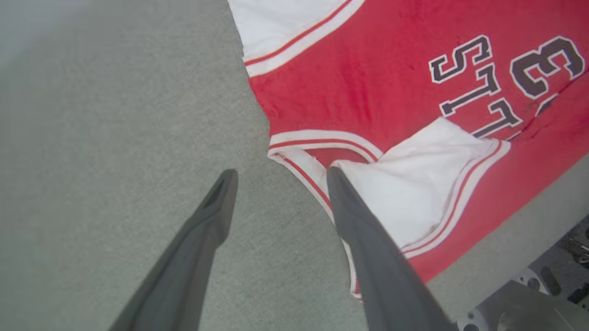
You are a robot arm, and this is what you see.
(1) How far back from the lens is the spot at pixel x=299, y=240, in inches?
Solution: roughly 7.8 in
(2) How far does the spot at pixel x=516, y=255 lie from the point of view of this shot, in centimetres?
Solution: roughly 20.6 cm
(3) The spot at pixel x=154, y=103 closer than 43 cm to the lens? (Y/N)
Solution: Y
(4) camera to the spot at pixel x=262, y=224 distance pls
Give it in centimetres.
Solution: roughly 19.8 cm
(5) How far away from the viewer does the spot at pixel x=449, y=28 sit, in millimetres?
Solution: roughly 213 mm
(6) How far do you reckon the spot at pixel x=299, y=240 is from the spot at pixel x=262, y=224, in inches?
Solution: roughly 1.4 in
